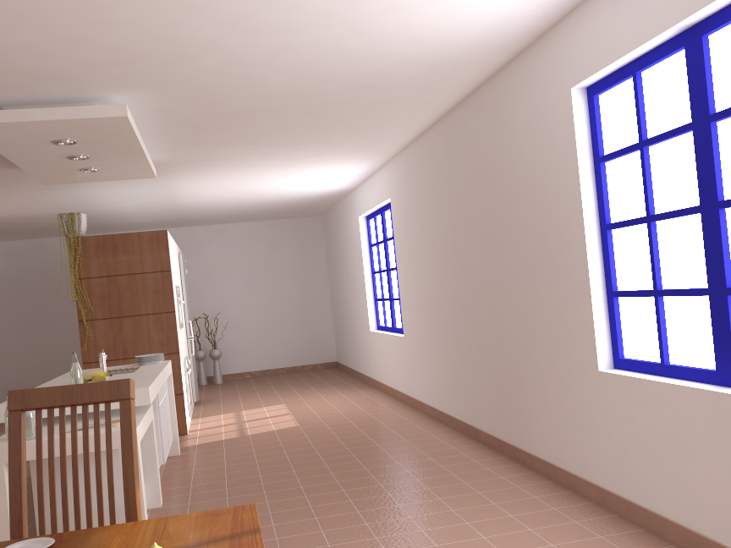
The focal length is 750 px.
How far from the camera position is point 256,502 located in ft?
14.9

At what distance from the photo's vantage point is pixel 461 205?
559 centimetres

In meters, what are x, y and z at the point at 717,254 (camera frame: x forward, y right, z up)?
(2.96, 1.38, 0.07)

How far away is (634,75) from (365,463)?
3169mm

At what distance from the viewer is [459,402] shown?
607cm

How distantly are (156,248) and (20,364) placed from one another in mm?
5468

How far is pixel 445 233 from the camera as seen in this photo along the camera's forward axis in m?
6.03

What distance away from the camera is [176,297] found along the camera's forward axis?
7.71 metres

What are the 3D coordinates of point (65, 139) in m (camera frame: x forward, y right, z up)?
(4.72, -1.88, 0.84)

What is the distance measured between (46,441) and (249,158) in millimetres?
3578

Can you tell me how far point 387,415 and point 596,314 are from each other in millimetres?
3728

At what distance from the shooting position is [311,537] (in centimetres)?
380

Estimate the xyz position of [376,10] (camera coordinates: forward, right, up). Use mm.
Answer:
(3455, 48, 1202)

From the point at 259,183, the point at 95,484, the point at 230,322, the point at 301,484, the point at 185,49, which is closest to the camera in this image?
the point at 185,49

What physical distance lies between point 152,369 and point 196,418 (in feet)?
9.23

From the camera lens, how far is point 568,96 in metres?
3.85

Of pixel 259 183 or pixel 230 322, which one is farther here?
pixel 230 322

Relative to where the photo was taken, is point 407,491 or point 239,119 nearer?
point 407,491

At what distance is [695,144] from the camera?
3.04 metres

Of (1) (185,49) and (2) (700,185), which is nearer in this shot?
(2) (700,185)

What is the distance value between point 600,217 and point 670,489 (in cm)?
135

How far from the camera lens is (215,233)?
1199 centimetres

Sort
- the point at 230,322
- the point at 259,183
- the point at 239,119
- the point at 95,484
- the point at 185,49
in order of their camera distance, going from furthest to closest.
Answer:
the point at 230,322 → the point at 259,183 → the point at 239,119 → the point at 95,484 → the point at 185,49
